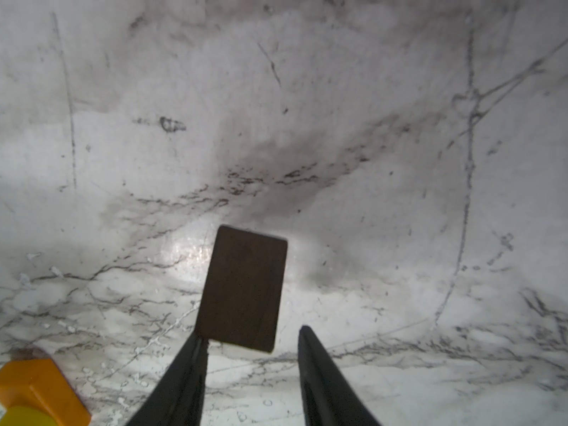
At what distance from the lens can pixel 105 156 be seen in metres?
0.08

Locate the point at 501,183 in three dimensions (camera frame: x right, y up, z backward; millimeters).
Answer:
(77, 10, -95)

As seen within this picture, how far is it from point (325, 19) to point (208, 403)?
0.620 feet

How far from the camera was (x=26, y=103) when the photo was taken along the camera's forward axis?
71mm

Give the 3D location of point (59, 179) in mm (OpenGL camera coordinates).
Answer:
(-89, 12, -83)

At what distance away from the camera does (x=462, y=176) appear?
93 mm

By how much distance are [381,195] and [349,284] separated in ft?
0.13

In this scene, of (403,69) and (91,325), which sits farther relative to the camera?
(91,325)

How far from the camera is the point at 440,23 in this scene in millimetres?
73

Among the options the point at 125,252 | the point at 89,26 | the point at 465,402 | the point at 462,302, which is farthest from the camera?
the point at 465,402

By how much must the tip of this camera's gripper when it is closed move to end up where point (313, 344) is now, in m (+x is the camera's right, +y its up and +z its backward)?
(0.023, 0.006, 0.012)

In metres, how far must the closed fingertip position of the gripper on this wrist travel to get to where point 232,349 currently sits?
0.04

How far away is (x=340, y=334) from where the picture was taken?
0.12 metres

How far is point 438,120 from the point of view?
8.4 cm

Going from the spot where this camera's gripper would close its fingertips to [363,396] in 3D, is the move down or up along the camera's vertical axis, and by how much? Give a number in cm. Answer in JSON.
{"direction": "down", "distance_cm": 5.0}

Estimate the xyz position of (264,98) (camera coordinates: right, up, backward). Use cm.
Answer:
(-0.7, 3.5, -7.7)

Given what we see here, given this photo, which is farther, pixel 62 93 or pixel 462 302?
pixel 462 302

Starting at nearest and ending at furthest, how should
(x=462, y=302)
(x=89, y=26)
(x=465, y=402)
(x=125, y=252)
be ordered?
(x=89, y=26), (x=125, y=252), (x=462, y=302), (x=465, y=402)

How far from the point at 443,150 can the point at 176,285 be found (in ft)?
0.39

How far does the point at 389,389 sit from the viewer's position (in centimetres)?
14.4

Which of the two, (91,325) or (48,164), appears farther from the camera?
(91,325)

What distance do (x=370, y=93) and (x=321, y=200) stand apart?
3.7cm

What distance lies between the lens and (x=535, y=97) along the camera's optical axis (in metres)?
0.08

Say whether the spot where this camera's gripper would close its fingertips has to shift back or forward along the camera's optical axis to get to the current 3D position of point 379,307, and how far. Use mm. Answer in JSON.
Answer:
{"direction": "forward", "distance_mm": 23}

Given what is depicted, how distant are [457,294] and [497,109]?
72mm

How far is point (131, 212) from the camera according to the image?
91mm

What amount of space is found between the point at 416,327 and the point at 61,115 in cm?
17.1
